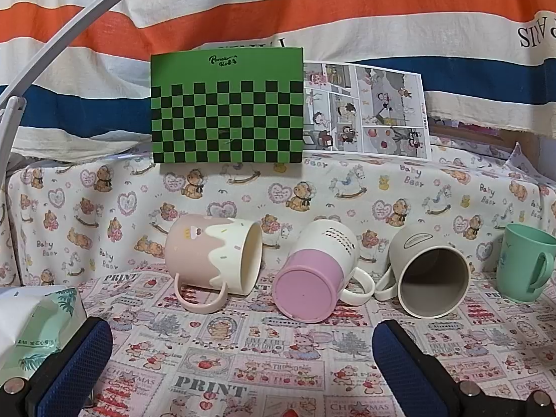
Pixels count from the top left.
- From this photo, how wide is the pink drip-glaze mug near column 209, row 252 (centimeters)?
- Approximately 10.8 centimeters.
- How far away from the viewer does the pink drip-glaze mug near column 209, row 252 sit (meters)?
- I'd say 0.310 meters.
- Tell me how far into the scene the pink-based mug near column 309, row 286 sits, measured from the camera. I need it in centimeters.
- 27.0 centimeters, roughly.
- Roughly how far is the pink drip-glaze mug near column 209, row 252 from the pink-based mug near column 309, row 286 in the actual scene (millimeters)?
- Close to 106 millimeters.
